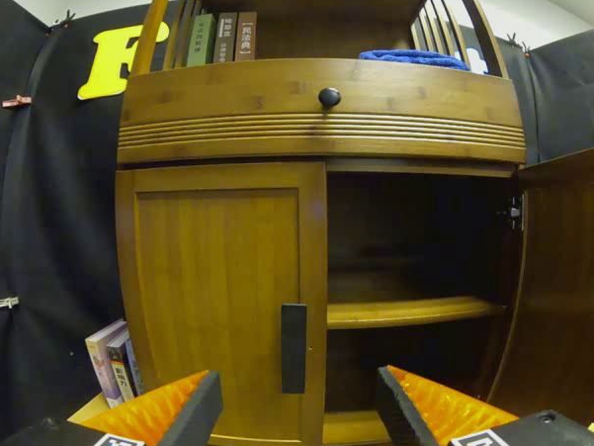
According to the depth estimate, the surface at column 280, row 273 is fifteen inches from the camera.
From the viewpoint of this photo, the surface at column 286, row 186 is fifteen inches away.
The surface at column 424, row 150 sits fourteen inches from the camera.
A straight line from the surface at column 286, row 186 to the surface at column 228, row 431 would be eighteen inches long.
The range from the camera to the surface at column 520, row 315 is thirteen inches.
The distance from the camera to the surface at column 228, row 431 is sixteen inches.
